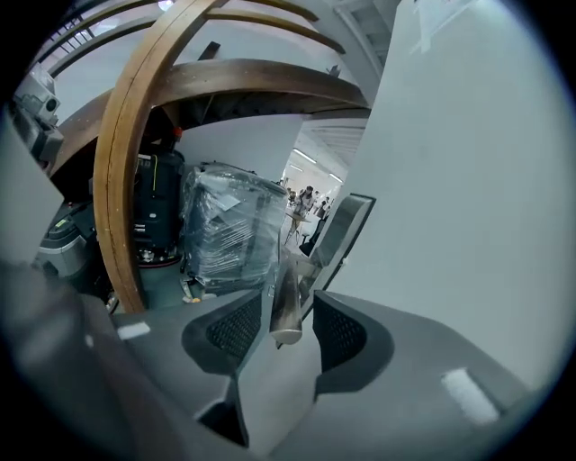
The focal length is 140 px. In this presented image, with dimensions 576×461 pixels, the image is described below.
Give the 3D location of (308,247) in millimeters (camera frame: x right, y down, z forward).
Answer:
(391, 381, 2680)

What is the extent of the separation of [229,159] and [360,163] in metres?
2.039

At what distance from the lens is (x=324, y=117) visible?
184.0 cm

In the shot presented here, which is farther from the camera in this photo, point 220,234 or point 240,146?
point 240,146

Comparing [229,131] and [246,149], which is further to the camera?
[246,149]

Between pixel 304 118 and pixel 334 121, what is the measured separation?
2.110 ft

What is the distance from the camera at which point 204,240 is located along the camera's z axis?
2.615ft

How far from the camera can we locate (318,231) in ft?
8.885

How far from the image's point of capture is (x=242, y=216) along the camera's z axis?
85.2 cm

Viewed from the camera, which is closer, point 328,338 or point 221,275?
point 328,338

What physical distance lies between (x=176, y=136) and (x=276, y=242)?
1218mm

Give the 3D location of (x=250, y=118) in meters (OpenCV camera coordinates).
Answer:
(-0.550, -1.588, 1.614)

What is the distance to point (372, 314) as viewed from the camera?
0.183 feet

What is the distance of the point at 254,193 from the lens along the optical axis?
0.832 metres

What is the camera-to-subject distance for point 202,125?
4.148 ft

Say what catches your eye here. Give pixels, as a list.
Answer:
- lever handle (288,297)

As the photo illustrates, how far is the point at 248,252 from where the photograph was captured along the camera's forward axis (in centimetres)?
100.5

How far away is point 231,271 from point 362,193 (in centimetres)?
106.5
